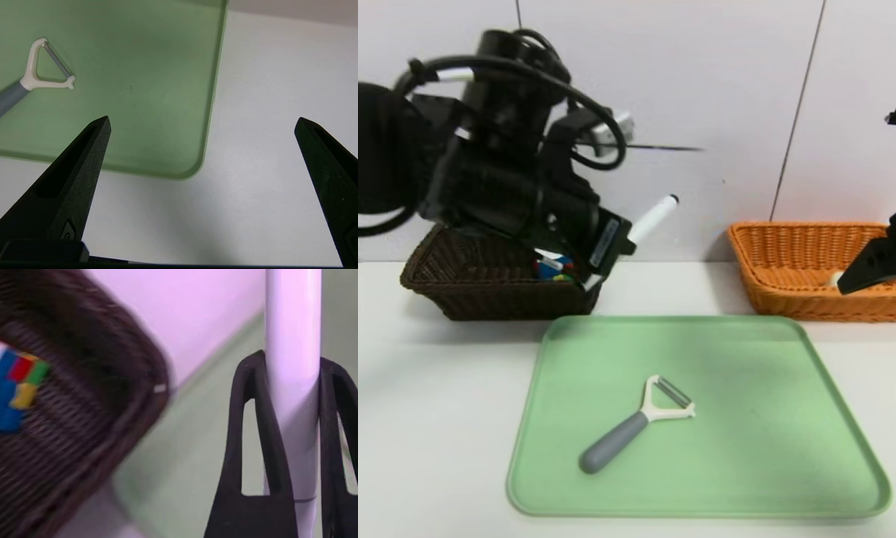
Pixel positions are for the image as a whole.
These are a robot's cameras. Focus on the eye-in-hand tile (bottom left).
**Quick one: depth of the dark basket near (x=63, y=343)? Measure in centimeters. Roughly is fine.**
35 centimeters

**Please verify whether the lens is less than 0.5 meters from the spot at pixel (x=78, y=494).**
yes

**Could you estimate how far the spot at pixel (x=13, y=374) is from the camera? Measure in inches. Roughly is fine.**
12 inches

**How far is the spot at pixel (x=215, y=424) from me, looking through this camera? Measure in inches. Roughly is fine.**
13 inches

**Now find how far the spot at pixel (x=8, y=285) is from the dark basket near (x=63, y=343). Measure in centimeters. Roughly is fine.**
6 centimeters

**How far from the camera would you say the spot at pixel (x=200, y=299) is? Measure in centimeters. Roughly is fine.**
35 centimeters

